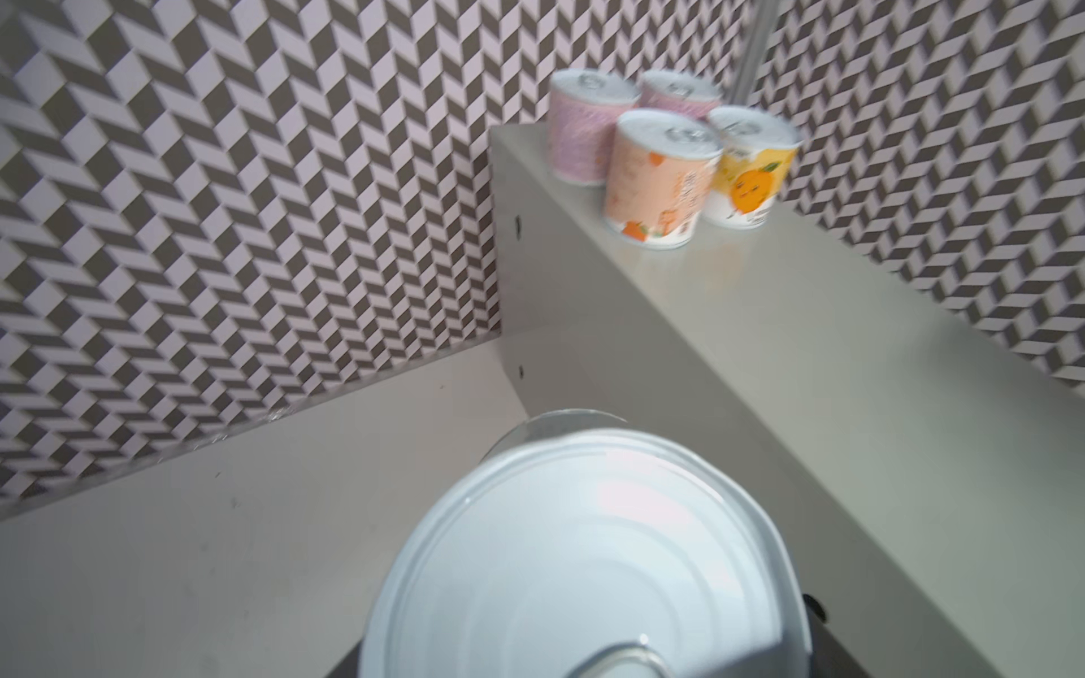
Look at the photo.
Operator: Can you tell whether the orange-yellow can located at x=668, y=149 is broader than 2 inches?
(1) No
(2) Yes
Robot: 2
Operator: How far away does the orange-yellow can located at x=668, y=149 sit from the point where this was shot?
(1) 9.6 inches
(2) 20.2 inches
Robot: 1
